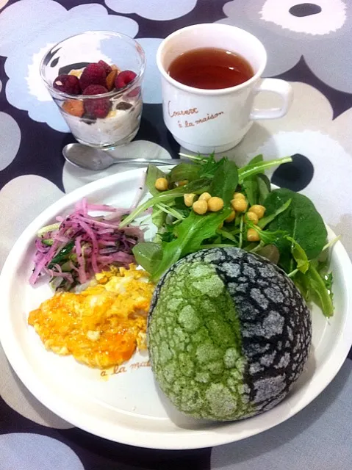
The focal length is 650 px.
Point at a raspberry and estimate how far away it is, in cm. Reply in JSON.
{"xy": [97, 102], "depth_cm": 49.6}
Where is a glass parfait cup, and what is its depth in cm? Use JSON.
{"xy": [109, 101], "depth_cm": 50.0}
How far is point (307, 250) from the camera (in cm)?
43.7
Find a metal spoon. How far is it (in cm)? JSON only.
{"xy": [102, 158], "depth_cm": 52.1}
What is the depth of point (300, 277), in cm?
43.8
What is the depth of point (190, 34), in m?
0.499
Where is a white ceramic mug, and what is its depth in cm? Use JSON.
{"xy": [215, 106], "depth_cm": 46.5}
